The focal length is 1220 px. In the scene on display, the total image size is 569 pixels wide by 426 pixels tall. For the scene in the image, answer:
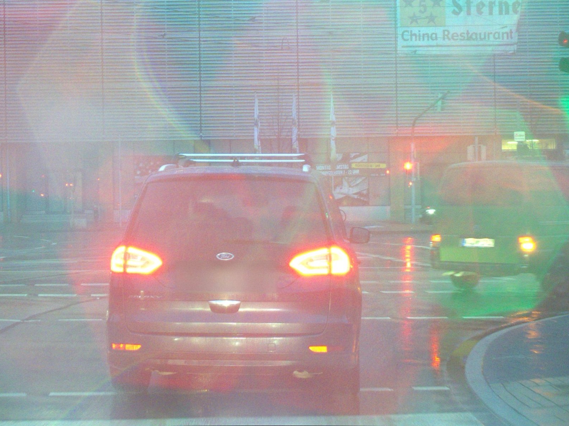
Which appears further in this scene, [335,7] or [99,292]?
[335,7]

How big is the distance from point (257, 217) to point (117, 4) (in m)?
60.5

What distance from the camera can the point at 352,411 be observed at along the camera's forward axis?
8006 mm

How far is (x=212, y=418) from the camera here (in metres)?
7.98

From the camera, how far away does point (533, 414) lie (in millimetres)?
8354

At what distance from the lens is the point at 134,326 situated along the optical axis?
8.05 meters

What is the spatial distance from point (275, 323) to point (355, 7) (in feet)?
197

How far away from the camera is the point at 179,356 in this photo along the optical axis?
7.99 m

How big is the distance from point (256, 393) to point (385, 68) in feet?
196

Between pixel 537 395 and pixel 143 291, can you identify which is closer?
pixel 143 291

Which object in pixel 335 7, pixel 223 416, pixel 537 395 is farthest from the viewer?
pixel 335 7

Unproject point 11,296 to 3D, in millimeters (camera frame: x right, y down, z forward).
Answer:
(-1773, 538, 7902)

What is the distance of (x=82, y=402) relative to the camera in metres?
7.91

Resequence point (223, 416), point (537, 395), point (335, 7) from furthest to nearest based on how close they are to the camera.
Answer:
point (335, 7) → point (537, 395) → point (223, 416)

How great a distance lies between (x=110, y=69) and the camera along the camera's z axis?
219 ft

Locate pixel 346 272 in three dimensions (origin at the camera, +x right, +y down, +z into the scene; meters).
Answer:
(0.41, 0.39, 8.08)

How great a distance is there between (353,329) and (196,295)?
41.3 inches

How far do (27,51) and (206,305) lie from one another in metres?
61.2

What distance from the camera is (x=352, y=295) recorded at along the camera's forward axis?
803 cm

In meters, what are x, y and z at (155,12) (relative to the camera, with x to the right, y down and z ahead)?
(-7.07, -10.90, 66.62)

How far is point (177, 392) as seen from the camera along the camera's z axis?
7.85m

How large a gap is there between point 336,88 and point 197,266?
194ft
